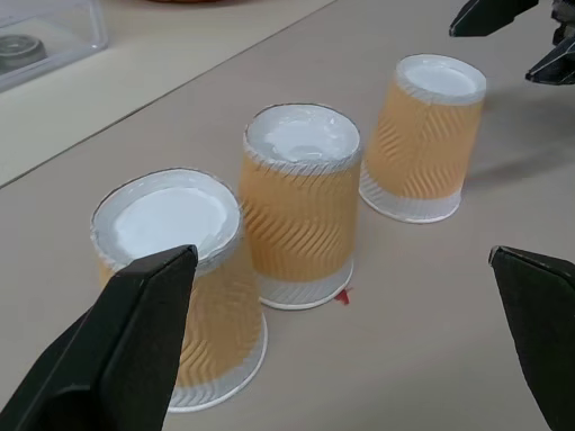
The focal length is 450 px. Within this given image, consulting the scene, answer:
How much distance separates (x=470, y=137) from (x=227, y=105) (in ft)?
0.659

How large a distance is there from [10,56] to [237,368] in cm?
33.9

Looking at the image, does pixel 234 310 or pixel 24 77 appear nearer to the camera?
pixel 234 310

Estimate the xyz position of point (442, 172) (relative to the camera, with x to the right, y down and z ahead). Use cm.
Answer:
(9.2, -2.5, 26.1)

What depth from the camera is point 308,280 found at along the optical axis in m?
0.219

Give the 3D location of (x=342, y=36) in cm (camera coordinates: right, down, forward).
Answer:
(6.0, -19.4, 48.5)

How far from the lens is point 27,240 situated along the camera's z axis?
25.8 centimetres

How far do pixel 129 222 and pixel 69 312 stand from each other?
0.097m

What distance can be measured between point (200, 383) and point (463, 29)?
263 mm

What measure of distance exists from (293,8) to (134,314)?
53.8 cm

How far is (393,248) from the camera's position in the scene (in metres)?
0.265

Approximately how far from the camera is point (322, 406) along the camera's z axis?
192 mm

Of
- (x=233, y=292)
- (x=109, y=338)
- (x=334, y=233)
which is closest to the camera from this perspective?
(x=109, y=338)

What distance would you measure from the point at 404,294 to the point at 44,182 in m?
0.238

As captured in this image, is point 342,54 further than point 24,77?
Yes

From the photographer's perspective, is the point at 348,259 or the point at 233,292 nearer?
the point at 233,292

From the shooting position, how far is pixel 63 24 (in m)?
0.400

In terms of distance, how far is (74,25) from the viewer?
0.409 metres

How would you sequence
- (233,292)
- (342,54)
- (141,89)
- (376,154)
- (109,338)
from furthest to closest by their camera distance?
(342,54)
(141,89)
(376,154)
(233,292)
(109,338)

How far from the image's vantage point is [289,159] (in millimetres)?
186

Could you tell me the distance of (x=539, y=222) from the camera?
28.6 cm

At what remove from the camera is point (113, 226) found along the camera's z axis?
0.155 meters

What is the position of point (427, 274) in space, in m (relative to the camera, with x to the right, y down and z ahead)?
(0.080, 0.034, 0.250)
